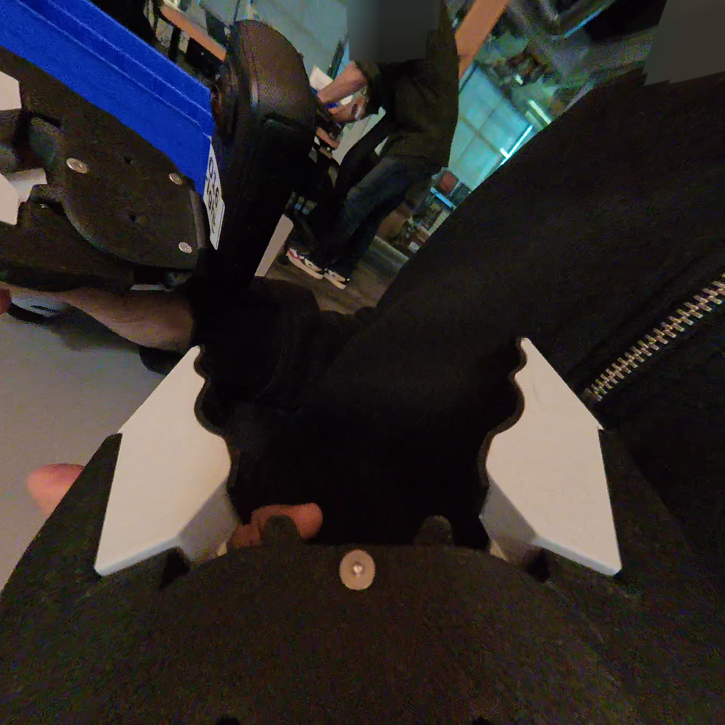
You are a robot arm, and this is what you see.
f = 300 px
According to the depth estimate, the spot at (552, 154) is 17.9 cm from the camera.
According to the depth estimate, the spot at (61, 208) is 11.2 cm from the camera.
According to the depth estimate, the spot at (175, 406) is 8.9 cm from the camera.
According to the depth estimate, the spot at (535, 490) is 6.7 cm from the camera.
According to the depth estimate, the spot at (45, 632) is 4.6 cm from the camera.
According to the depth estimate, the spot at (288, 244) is 221.8 cm from the camera.
